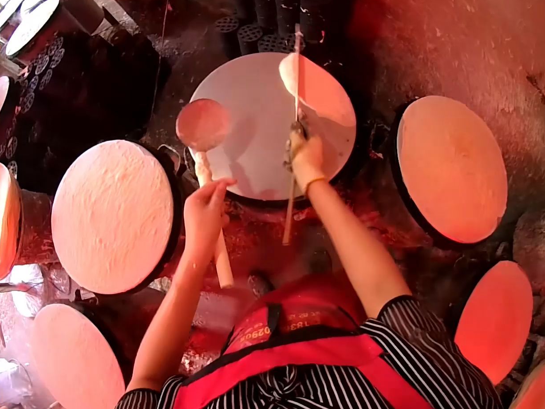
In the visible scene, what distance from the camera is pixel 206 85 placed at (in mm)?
598

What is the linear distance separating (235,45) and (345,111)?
727 mm

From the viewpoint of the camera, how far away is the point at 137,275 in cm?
54.2

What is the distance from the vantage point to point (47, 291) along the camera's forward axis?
51.07 inches

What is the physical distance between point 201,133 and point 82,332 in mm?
575

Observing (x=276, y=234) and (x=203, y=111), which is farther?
(x=276, y=234)

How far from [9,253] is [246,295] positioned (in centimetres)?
107.6

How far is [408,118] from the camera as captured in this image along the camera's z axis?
59.6 centimetres

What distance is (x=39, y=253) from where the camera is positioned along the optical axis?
2.249 ft

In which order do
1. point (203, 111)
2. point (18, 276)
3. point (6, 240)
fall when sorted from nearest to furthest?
point (203, 111)
point (6, 240)
point (18, 276)

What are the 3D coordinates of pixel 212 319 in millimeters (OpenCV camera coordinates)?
(-309, 607, 1335)

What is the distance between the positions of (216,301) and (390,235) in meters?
0.936

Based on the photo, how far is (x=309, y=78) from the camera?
59.2 centimetres

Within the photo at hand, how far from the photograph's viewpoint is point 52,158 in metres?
0.949

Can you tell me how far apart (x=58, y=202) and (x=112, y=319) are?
1.193 feet

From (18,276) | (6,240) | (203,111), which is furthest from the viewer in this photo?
(18,276)

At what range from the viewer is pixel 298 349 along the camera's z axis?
0.262 m

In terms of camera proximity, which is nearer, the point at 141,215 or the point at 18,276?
the point at 141,215

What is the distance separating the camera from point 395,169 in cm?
59.5

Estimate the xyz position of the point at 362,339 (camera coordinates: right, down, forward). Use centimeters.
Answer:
(10.7, 14.8, 27.0)

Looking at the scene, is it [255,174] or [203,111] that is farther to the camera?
[255,174]

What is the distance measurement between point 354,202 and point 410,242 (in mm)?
288

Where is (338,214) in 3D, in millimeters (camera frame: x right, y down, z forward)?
(104, 14, 422)
